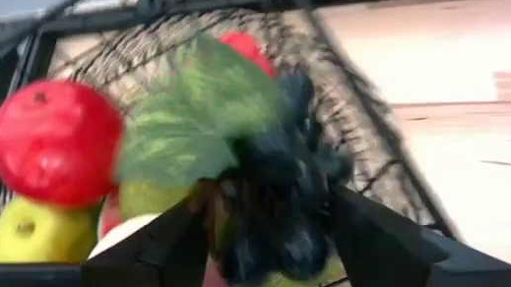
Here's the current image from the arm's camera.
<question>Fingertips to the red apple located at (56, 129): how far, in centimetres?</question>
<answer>approx 13.7 cm</answer>
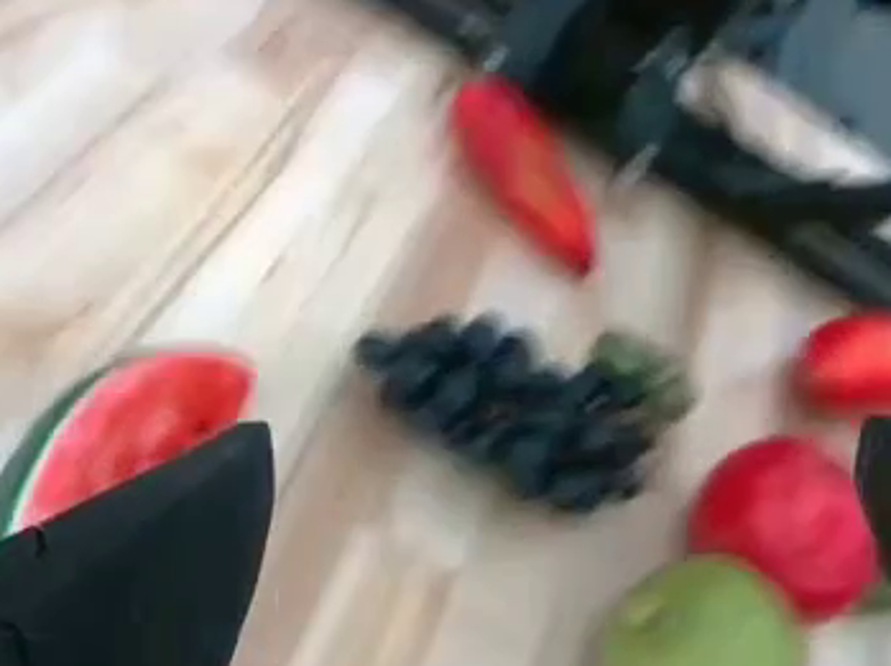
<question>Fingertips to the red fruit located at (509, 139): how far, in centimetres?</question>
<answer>approx 35.9 cm</answer>
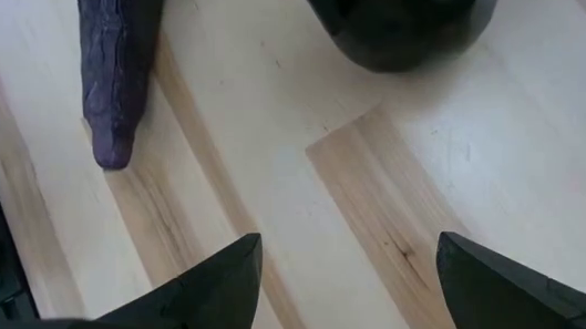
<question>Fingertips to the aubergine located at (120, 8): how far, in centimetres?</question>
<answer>approx 14.2 cm</answer>
